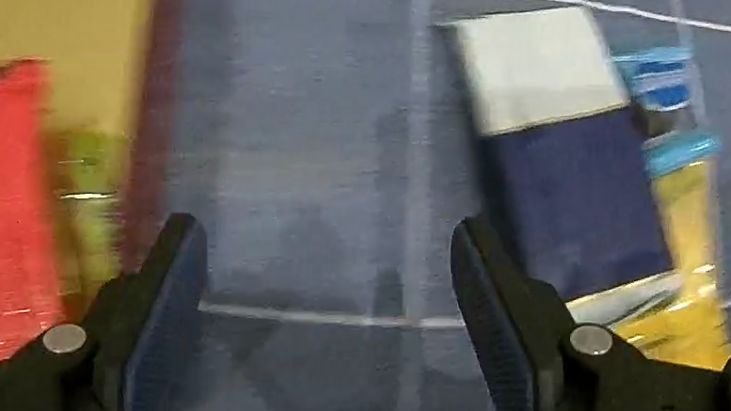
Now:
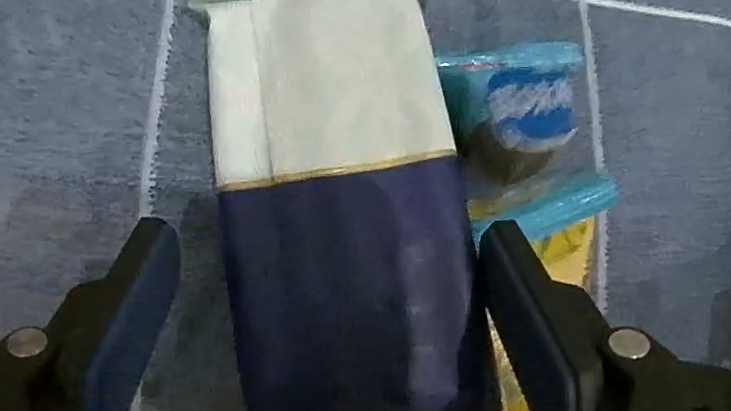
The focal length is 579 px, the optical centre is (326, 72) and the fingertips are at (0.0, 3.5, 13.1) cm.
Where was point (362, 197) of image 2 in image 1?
[579, 132]
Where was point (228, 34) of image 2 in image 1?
[479, 38]
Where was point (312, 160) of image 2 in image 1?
[545, 114]
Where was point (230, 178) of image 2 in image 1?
[494, 128]
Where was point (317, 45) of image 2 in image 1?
[536, 44]
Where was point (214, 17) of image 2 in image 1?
[466, 27]
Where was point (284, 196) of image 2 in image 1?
[530, 137]
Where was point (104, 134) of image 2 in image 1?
[382, 109]
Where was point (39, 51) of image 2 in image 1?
[321, 52]
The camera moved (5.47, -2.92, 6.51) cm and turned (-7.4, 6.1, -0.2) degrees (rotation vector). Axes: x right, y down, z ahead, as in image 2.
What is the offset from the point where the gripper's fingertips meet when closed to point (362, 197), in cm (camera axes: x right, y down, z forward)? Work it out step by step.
Match in image 1: (579, 132)
Lens distortion: too large to triangulate
Depth by eye ≈ 11.5 cm
Right of the camera = (x - centre x) * depth / focal length = (362 - 326) * 11.5 / 579 = 0.7 cm
Down from the camera = (y - centre y) * depth / focal length = (197 - 72) * 11.5 / 579 = 2.5 cm
Offset = (right, down, depth) - fingertips = (0.7, 2.5, 11.5) - (0.0, 3.5, 13.1) = (0.7, -1.0, -1.6) cm
Would the fingertips close on that exact spot? maybe
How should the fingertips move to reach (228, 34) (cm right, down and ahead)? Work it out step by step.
Match in image 1: (479, 38)
Lens distortion: small
With the camera's turn undone = (479, 38) rotated by (7.4, -6.1, 0.2) degrees = (417, -36)
Shift in x = 417 - 228 = 189 px
Pixels from centre = 417 - 326 = 91 px
Depth = (focal length * move right - pixels from centre * move ahead) / shift = (579 * 5.47 - 91 * 6.51) / 189 = (3167.13 - 592.41) / 189 = 2574.72 / 189 = 13.6 cm
Right of the camera = (x - centre x) * depth / focal length = (228 - 326) * 13.6 / 579 = -2.3 cm
Down from the camera = (y - centre y) * depth / focal length = (34 - 72) * 13.6 / 579 = -0.9 cm
Offset = (right, down, depth) - fingertips = (-2.3, -0.9, 13.6) - (0.0, 3.5, 13.1) = (-2.3, -4.4, 0.5) cm
Would the fingertips close on that exact spot? no
